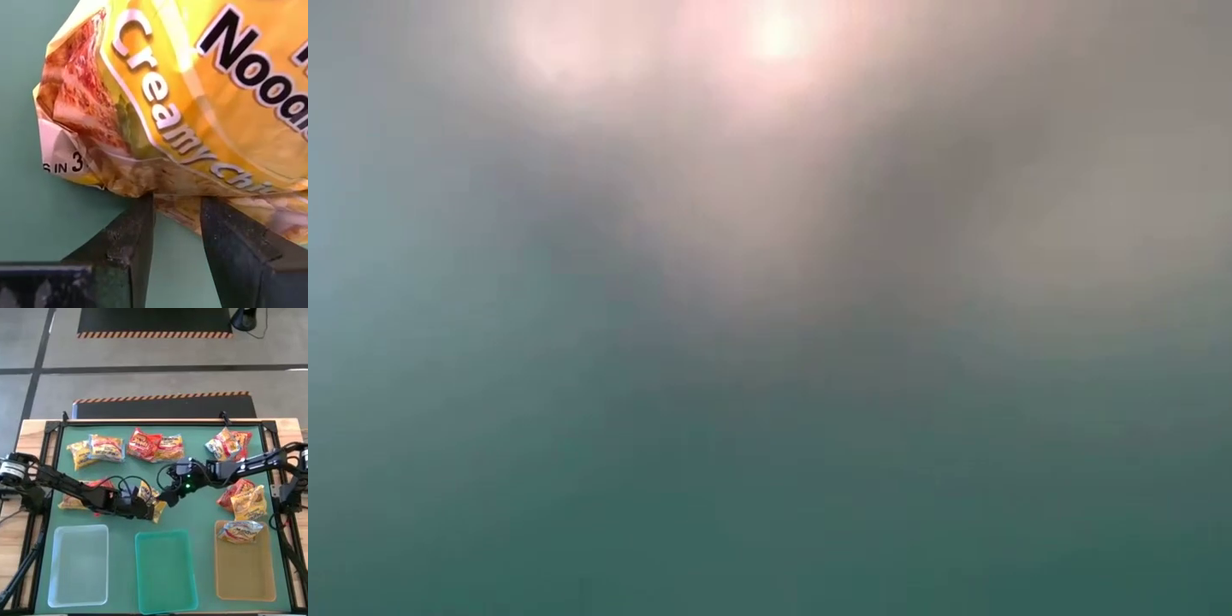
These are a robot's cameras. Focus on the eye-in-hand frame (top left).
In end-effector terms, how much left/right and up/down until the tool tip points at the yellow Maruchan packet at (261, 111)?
right: 1.3 cm and up: 4.5 cm
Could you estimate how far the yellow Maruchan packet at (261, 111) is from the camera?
about 5.7 cm
